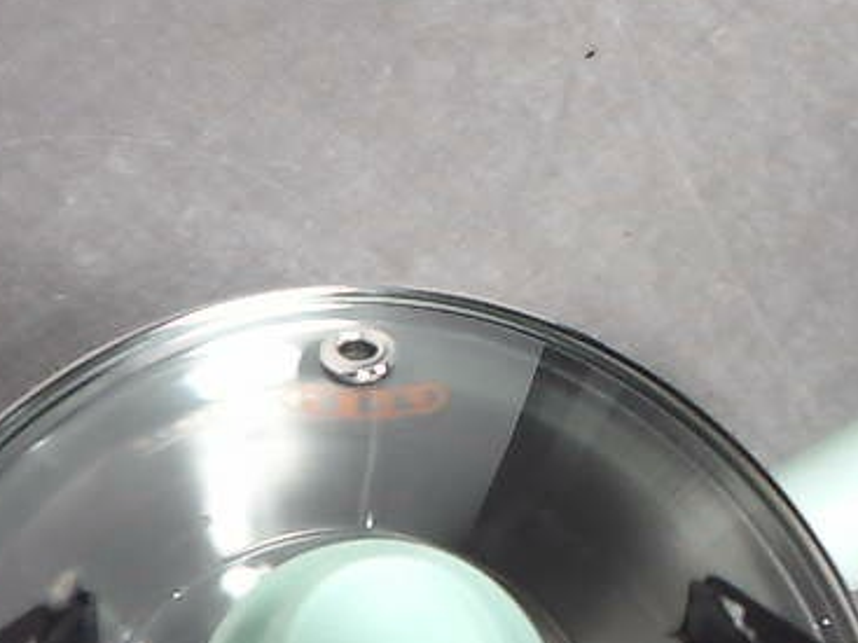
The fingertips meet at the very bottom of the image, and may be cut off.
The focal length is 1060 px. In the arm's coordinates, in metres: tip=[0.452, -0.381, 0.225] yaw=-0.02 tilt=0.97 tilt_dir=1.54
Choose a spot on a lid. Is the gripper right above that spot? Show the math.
Lid: at (260, 431)
Spot straight below the gripper: (402, 616)
Offset right in the image ~ -0.023 m
Offset up in the image ~ 0.052 m
Image right, in the arm's axes = (cos(yaw), sin(yaw)) = (cos(-0.02), sin(-0.02)) = (1.000, -0.020)
Image up, in the arm's axes = (-sin(yaw), cos(yaw)) = (0.020, 1.000)
Move = offset right * image right + offset up * image up = -0.023 * (1.000, -0.020) + 0.052 * (0.020, 1.000) = (-0.022, 0.052) m
Target = tip + move = (0.452, -0.381) + (-0.022, 0.052) = (0.430, -0.329) m
Distance to move = sqrt((-0.022)**2 + 0.052**2) = 0.056 m
Lined up (within 0.02 m)? 0.056 >= 0.02, so no
